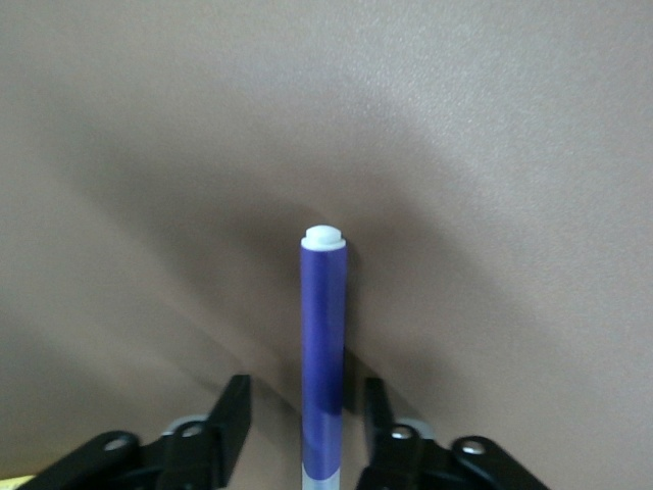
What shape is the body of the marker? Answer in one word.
Cylindrical

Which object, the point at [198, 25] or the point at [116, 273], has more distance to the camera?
Looks like the point at [116, 273].

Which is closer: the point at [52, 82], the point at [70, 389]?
The point at [52, 82] is nearer the lens.

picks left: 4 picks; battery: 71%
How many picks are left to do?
There are 4 picks left.

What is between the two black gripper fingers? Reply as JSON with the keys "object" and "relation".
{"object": "purple and white marker", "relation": "between the two black gripper fingers"}

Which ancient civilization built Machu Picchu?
The Inca

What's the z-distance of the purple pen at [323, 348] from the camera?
The depth is 0.137 metres.

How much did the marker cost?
I can't tell the marker's price from the photo.

